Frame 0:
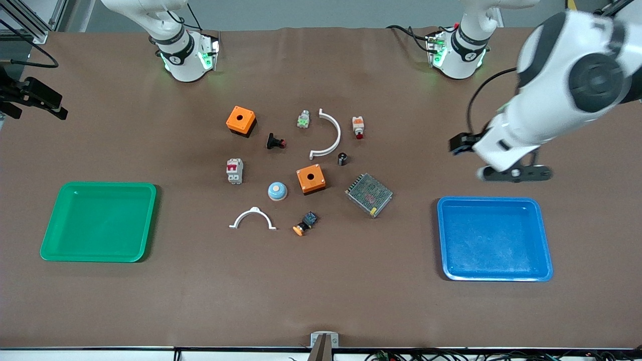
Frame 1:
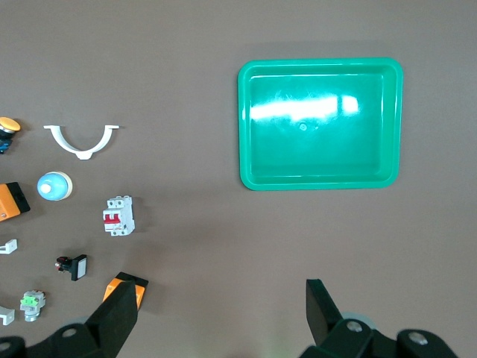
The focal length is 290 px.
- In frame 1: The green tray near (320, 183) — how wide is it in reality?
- 13.0 inches.
